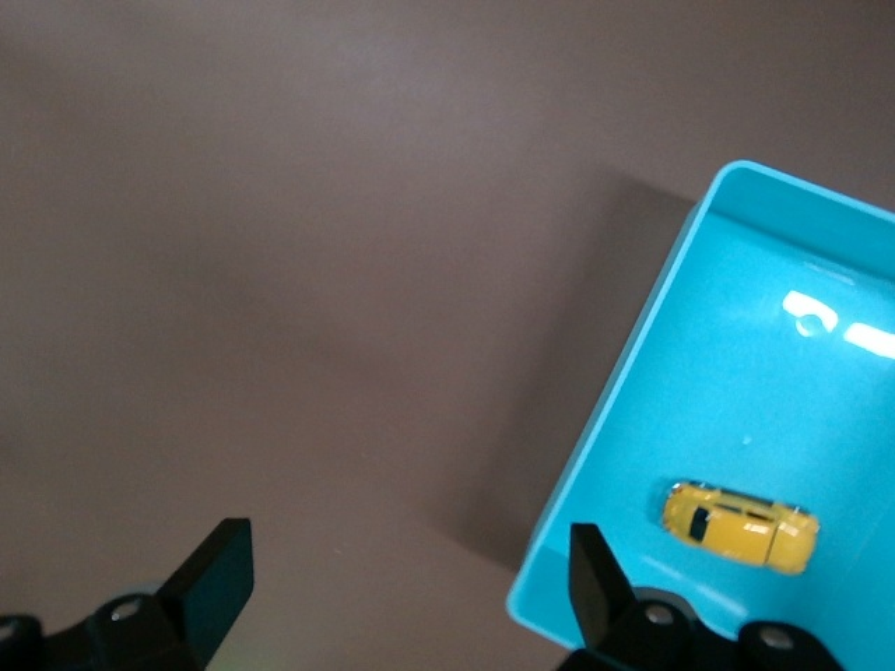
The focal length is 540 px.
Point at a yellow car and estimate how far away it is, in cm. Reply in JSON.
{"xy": [741, 527], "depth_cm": 38.6}
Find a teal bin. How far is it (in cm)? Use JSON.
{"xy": [750, 385], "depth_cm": 40.7}
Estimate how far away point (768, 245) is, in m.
0.395
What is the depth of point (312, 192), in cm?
46.5
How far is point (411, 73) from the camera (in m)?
0.437
